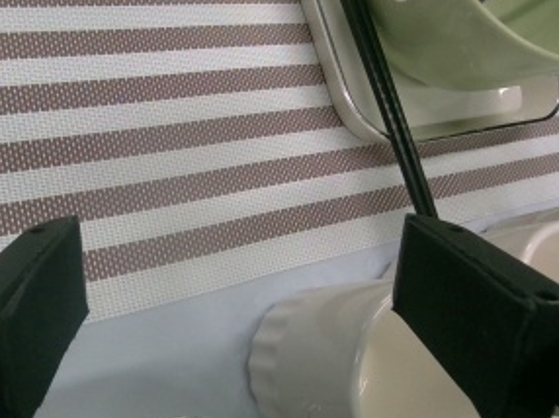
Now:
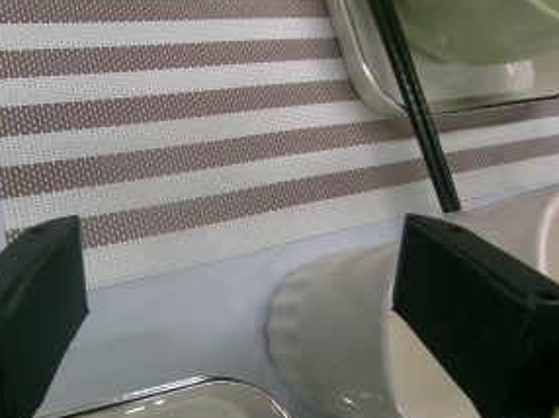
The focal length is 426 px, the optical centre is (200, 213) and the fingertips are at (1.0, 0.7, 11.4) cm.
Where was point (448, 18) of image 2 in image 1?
[430, 46]
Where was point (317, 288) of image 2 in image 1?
[295, 327]
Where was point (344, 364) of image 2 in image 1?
[318, 410]
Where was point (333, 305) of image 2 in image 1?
[310, 345]
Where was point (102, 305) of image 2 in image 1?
[83, 343]
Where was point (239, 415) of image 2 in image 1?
out of view
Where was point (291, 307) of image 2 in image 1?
[270, 346]
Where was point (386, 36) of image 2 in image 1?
[368, 63]
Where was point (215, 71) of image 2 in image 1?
[196, 101]
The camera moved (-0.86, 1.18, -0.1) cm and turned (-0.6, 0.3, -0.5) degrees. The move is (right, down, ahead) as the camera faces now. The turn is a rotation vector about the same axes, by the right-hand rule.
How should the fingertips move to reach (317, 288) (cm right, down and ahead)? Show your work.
In image 1: (295, 327)
Lens distortion: small
Without the rotation = (295, 327) rotated by (0.6, -0.3, 0.5) degrees = (291, 323)
Disparity in y = 323 − 288 = 35 px
Pixels from centre = 323 − 213 = 110 px
Depth = (focal length × move down − pixels from centre × move ahead) ÷ disparity = (426 × 1.18 − 110 × (-0.1)) ÷ 35 = (502.68 − (-11)) ÷ 35 = 513.68 ÷ 35 = 14.7 cm
Right of the camera = (x − centre x) × depth ÷ focal length = (317 − 200) × 14.7 ÷ 426 = 4.0 cm
Down from the camera = (y − centre y) × depth ÷ focal length = (288 − 213) × 14.7 ÷ 426 = 2.6 cm
From the fingertips = (right, down, depth) − fingertips = (4.0, 2.6, 14.7) − (1.0, 0.7, 11.4) = (3.0, 1.9, 3.3) cm
Between the fingers? no
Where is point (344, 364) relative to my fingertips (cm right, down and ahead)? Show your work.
In image 1: (318, 410)
Lens distortion: small
Without the rotation = (318, 410) rotated by (0.6, -0.3, 0.5) degrees = (313, 405)
Disparity in y = 405 − 364 = 41 px
Pixels from centre = 405 − 213 = 192 px
Depth = (focal length × move down − pixels from centre × move ahead) ÷ disparity = (426 × 1.18 − 192 × (-0.1)) ÷ 41 = (502.68 − (-19.2)) ÷ 41 = 521.88 ÷ 41 = 12.7 cm
Right of the camera = (x − centre x) × depth ÷ focal length = (344 − 200) × 12.7 ÷ 426 = 4.3 cm
Down from the camera = (y − centre y) × depth ÷ focal length = (364 − 213) × 12.7 ÷ 426 = 4.5 cm
From the fingertips = (right, down, depth) − fingertips = (4.3, 4.5, 12.7) − (1.0, 0.7, 11.4) = (3.3, 3.8, 1.3) cm
Between the fingers? no
